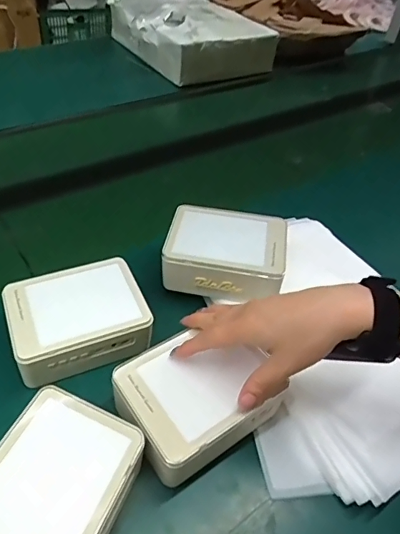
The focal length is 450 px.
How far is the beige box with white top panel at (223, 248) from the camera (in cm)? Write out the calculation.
Edges: (161, 253), (286, 253)
True size ~ 15.2 cm
Size in pixels = 286 - 161 = 125 px
Distance = focal length * true size / size in pixels = 450 * 15.2 / 125 = 54.7 cm
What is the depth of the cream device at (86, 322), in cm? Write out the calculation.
Edges: (10, 345), (145, 300)
True size ~ 15.3 cm
Size in pixels = sqrt((145 - 10)**2 + (345 - 300)**2) = 142 px
Distance = focal length * true size / size in pixels = 450 * 15.3 / 142 = 48.5 cm
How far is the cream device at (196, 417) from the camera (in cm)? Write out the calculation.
Edges: (140, 430), (263, 354)
True size ~ 13.9 cm
Size in pixels = sqrt((263 - 140)**2 + (430 - 354)**2) = 145 px
Distance = focal length * true size / size in pixels = 450 * 13.9 / 145 = 43.1 cm
